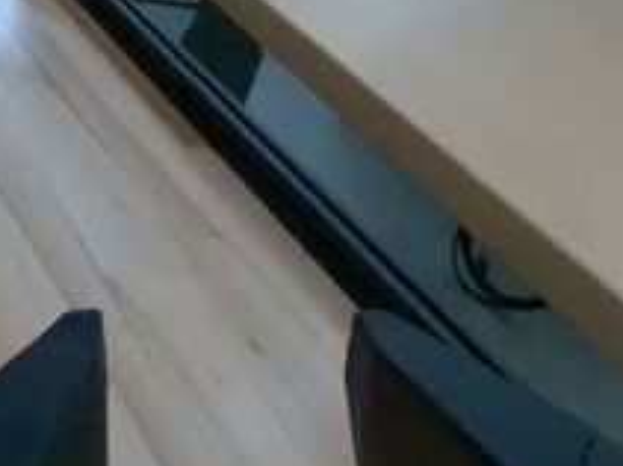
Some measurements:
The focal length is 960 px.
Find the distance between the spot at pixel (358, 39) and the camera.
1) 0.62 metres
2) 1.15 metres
1)
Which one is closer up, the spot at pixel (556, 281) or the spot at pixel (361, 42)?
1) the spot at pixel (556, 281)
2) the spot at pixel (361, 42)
1)
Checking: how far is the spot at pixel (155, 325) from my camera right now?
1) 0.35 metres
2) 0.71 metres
1)
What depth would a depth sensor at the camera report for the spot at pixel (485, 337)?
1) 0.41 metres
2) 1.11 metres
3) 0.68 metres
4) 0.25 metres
1)
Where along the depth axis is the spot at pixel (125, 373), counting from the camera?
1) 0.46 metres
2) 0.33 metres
2)
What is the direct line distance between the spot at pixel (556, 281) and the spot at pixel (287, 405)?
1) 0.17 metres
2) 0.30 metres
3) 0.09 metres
1)
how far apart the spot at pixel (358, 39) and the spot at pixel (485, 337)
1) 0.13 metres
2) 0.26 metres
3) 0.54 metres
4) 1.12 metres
2)
